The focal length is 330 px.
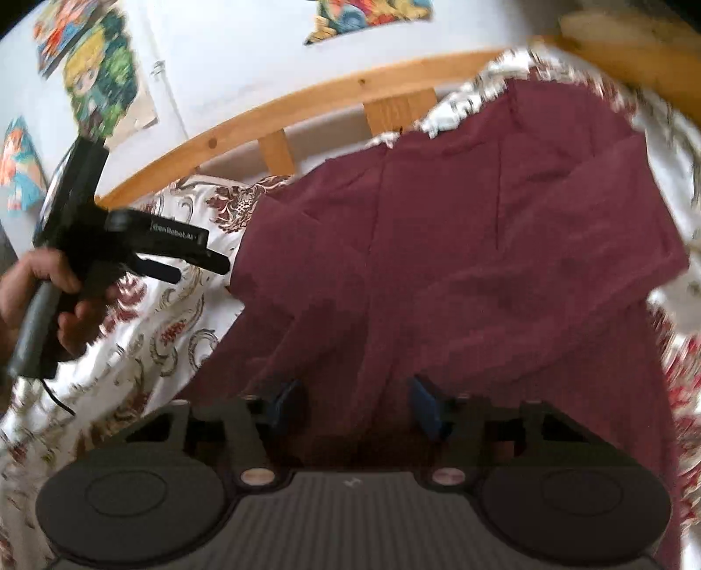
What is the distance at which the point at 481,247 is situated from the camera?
223 millimetres

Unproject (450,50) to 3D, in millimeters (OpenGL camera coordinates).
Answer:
(162, 436, -416)

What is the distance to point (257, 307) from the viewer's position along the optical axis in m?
0.283

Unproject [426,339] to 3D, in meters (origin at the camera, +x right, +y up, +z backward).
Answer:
(0.038, -0.018, -0.175)

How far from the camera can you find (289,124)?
475 mm

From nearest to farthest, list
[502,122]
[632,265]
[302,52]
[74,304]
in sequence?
[632,265] < [74,304] < [502,122] < [302,52]

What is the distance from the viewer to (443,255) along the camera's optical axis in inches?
9.21

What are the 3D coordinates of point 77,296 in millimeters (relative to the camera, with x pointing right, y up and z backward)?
(-246, 8, -211)

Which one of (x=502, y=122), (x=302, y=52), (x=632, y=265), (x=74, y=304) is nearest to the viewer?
(x=632, y=265)

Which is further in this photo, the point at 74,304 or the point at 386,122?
the point at 386,122

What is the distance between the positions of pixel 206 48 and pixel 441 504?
2.408 feet

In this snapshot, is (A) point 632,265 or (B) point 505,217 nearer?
(A) point 632,265

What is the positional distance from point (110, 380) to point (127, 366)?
0.112 ft

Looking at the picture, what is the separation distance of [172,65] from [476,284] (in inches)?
28.10

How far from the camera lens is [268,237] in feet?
1.072

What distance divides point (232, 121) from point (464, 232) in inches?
18.33

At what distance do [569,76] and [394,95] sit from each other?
0.275 meters

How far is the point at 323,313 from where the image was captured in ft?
0.727

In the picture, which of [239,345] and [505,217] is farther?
[239,345]

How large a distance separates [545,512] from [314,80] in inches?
24.68

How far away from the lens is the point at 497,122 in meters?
0.273

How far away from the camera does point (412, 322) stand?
18.8 cm

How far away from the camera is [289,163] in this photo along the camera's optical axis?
519 millimetres
